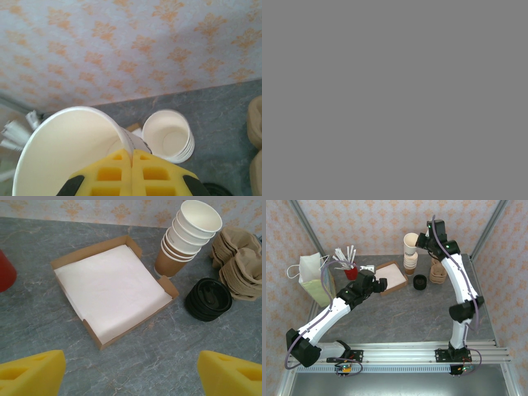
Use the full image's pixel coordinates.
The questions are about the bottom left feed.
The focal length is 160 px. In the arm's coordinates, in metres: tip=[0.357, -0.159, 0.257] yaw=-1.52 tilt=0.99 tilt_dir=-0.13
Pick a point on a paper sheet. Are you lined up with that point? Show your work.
Paper sheet: at (110, 289)
Spot straight below the gripper: (99, 378)
Offset right in the image ≈ 0.008 m
Offset up in the image ≈ 0.180 m
Image right, in the arm's axes = (cos(yaw), sin(yaw)) = (cos(-1.52), sin(-1.52)) = (0.051, -0.999)
Image up, in the arm's axes = (-sin(yaw), cos(yaw)) = (0.999, 0.051)
Move = offset right × image right + offset up × image up = 0.008 × (0.051, -0.999) + 0.180 × (0.999, 0.051) = (0.180, 0.001) m
Goal = tip + move = (0.357, -0.159) + (0.180, 0.001) = (0.537, -0.158) m
Length of the move = √(0.180² + 0.001²) = 0.180 m
Lined up (within 0.02 m)? 0.180 ≥ 0.02, so no
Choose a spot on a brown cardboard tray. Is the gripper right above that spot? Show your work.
Brown cardboard tray: at (94, 251)
Spot straight below the gripper: (99, 378)
Offset right in the image ≈ -0.039 m
Offset up in the image ≈ 0.279 m
Image right, in the arm's axes = (cos(yaw), sin(yaw)) = (cos(-1.52), sin(-1.52)) = (0.051, -0.999)
Image up, in the arm's axes = (-sin(yaw), cos(yaw)) = (0.999, 0.051)
Move = offset right × image right + offset up × image up = -0.039 × (0.051, -0.999) + 0.279 × (0.999, 0.051) = (0.277, 0.053) m
Goal = tip + move = (0.357, -0.159) + (0.277, 0.053) = (0.634, -0.106) m
Length of the move = √(0.277² + 0.053²) = 0.282 m
Lined up (within 0.02 m)? 0.282 ≥ 0.02, so no
